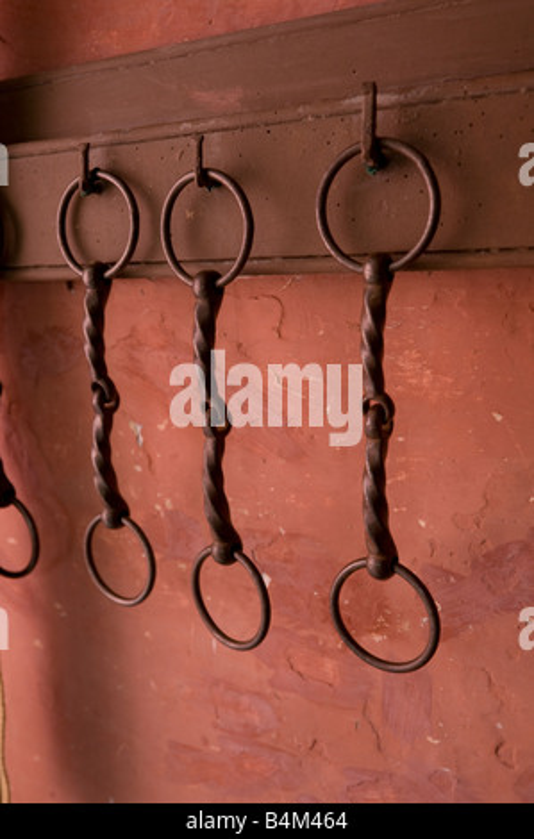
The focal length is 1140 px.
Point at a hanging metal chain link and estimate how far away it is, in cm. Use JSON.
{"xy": [375, 386], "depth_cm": 61.7}
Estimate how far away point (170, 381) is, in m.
0.792
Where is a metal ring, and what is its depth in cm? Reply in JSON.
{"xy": [431, 206], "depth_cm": 60.3}
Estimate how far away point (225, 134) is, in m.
0.687
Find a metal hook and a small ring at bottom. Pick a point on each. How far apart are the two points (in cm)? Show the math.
Metal hook: pixel (370, 131), depth ≈ 61.7 cm
Small ring at bottom: pixel (361, 648), depth ≈ 64.9 cm
Gap across the image ≈ 28.6 cm
Depth gap = 64.9 - 61.7 = 3.2 cm
Straight-line distance = √(gap across the image² + depth gap²) = √(28.6² + 3.2²) = 28.8 cm
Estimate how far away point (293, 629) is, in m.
0.788
